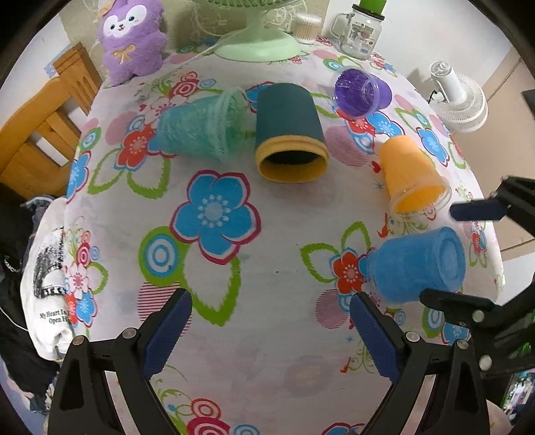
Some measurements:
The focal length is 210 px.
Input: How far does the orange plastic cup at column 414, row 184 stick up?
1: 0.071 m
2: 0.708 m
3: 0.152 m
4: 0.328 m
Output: 1
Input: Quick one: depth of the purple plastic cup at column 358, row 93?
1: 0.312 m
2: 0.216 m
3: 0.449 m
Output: 2
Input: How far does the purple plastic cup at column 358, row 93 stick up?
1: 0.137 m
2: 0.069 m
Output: 2
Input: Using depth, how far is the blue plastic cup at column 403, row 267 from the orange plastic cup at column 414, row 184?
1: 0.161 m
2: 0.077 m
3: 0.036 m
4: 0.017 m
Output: 2
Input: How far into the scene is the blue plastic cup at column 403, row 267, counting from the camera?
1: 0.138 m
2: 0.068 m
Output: 1
